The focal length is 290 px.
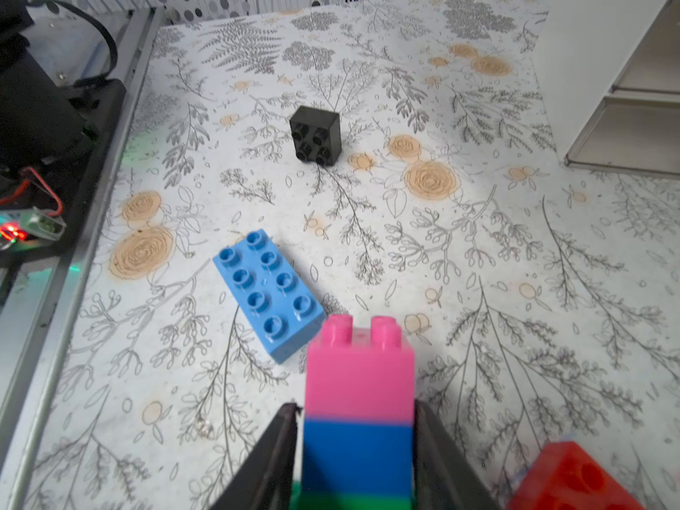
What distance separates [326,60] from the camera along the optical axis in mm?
318

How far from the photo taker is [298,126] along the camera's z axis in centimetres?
20.6

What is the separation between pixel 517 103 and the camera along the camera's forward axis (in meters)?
0.256

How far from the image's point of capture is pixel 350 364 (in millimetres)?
84

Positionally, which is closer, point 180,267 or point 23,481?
point 23,481

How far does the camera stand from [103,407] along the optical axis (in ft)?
0.466

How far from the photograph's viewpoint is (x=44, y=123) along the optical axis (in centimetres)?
20.7

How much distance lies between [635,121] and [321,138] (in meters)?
0.203

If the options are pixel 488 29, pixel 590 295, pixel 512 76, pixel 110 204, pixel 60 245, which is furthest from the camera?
pixel 488 29

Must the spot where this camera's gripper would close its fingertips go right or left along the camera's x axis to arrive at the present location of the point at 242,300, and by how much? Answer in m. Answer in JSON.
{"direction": "left", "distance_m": 0.054}

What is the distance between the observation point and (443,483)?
6.3 centimetres

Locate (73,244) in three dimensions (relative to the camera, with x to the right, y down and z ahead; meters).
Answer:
(-0.175, -0.007, 0.197)

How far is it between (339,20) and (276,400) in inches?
16.69

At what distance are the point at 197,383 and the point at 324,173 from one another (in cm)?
15.2

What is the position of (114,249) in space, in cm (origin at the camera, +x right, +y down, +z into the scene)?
(-14.6, -0.3, 19.3)

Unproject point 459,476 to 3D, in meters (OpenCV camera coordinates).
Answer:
(0.027, 0.046, 0.063)

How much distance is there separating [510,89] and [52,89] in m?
0.373

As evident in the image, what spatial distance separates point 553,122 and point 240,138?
0.868 ft

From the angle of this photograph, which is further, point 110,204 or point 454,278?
point 110,204

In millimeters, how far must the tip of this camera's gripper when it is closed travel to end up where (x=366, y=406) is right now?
17

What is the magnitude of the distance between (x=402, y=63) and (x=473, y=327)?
277mm

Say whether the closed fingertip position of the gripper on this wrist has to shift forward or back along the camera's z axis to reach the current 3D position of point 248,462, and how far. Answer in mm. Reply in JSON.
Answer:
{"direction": "back", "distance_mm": 26}

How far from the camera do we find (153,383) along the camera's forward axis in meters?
0.146

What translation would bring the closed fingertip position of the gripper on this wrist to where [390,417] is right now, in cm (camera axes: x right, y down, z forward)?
(0.9, -0.7, -1.4)

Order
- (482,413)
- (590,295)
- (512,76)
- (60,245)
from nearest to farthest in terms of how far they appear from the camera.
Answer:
(482,413)
(590,295)
(60,245)
(512,76)

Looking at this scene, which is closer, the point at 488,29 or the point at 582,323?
the point at 582,323

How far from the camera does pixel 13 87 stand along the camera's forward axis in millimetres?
189
